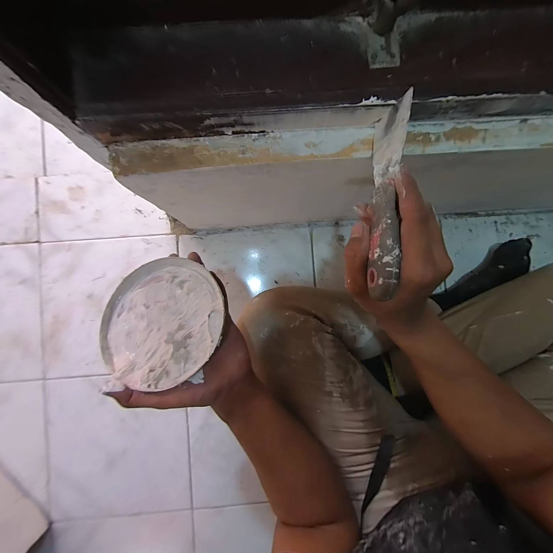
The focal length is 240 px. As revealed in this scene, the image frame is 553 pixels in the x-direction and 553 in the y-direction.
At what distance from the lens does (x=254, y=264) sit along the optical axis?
21.85 inches

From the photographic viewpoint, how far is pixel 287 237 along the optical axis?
56.1cm

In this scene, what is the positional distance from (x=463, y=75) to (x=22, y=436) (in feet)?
3.342

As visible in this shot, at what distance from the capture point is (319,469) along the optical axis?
1.116 ft

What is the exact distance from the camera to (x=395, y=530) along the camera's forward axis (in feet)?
0.900

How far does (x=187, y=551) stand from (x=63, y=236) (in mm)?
770

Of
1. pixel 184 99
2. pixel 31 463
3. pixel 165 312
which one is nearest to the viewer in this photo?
pixel 184 99

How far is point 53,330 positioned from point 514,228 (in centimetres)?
110.0

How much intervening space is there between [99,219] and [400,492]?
77.8 cm

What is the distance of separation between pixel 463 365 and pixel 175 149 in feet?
1.322

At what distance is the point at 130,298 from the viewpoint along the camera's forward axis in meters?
0.307

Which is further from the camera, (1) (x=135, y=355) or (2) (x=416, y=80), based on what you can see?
(1) (x=135, y=355)

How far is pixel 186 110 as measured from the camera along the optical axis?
0.235m

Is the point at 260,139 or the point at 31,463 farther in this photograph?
the point at 31,463

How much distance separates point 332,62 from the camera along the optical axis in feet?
0.762

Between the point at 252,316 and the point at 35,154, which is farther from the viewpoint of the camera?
the point at 35,154

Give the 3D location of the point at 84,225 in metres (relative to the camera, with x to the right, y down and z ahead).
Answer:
(-0.445, -0.118, 0.556)

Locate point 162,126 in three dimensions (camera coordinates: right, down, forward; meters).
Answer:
(-0.119, -0.156, 0.250)

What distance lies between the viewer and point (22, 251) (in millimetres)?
561

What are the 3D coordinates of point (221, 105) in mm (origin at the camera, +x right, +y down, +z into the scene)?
(-53, -165, 233)

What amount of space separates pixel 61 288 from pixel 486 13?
830mm

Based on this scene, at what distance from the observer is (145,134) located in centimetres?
25.8

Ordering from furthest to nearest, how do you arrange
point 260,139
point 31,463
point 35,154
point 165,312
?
point 35,154 → point 31,463 → point 165,312 → point 260,139
